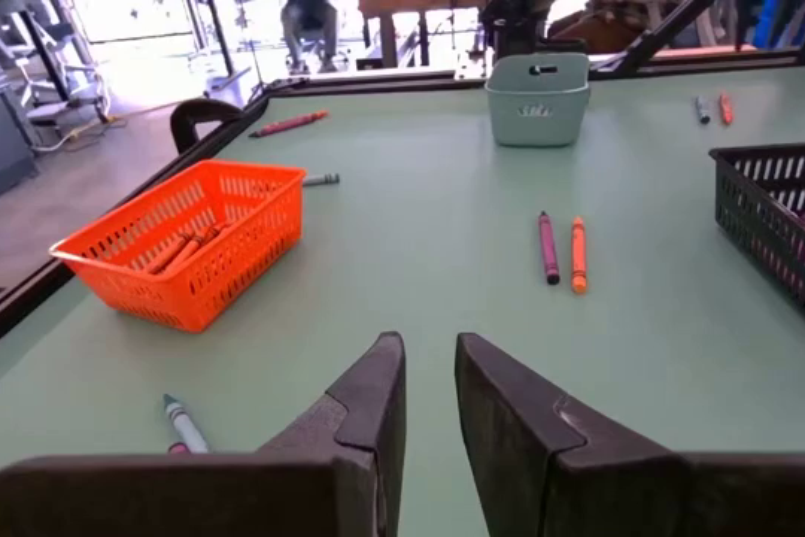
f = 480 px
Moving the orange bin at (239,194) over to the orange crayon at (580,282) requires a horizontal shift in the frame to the right.
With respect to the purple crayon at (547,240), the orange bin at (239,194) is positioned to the left in the frame.
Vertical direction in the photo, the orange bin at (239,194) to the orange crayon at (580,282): down.
